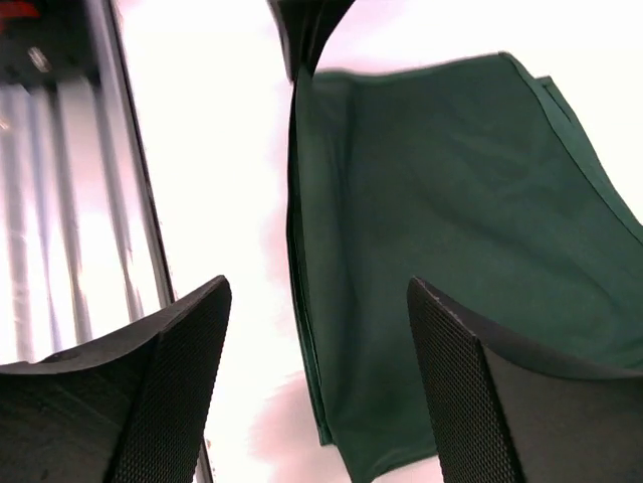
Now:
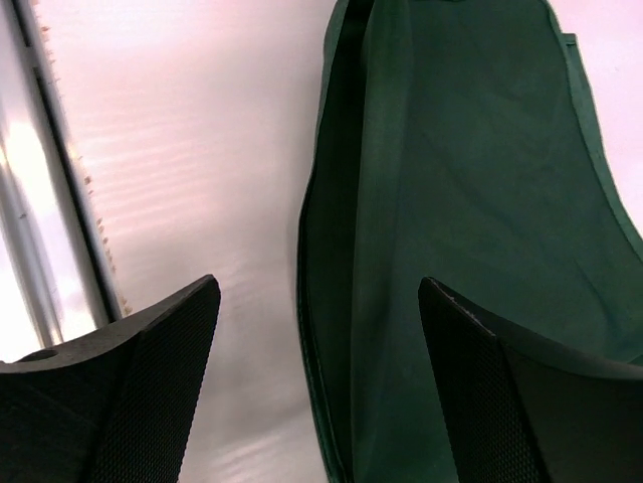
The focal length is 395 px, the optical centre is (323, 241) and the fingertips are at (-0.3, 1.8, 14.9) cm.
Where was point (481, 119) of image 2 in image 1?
[452, 154]
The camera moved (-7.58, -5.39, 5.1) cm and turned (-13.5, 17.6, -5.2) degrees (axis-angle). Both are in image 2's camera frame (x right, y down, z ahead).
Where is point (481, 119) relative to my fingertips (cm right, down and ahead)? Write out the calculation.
Same point in image 1: (452, 154)
Lens distortion: small
With the camera's turn undone = (452, 154) rotated by (13.5, -17.6, 5.2) degrees = (343, 64)
Parallax in x = 343 - 481 = -138 px
Pixels from centre = 343 - 323 = 20 px
Depth = (focal length * move right - pixels from centre * move ahead) / parallax = (395 * (-7.58) - 20 * 5.1) / (-138) = (-2994.1 - 102) / (-138) = -3096.1 / (-138) = 22.4 cm
Right of the camera: about 9.1 cm
Down from the camera: about -7.0 cm
From the fingertips = (right, down, depth) - fingertips = (9.1, -7.0, 22.4) - (-0.3, 1.8, 14.9) = (9.4, -8.8, 7.5) cm
Is that point where the fingertips would close? no
